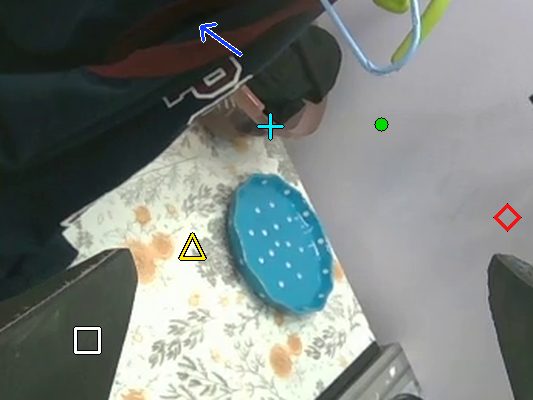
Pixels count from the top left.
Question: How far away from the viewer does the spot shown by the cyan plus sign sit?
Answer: The camera is 0.720 metres from the spot shown by the cyan plus sign.

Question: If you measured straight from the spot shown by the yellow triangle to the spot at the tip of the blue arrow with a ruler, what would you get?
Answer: The distance is about 0.352 metres.

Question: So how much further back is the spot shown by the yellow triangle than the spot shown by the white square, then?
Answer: Roughly 0.556 metres.

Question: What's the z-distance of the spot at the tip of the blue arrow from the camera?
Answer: Looks like 0.370 metres.

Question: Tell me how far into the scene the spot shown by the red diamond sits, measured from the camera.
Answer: Roughly 0.802 metres.

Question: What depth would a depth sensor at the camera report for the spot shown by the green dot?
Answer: The depth is 0.878 metres.

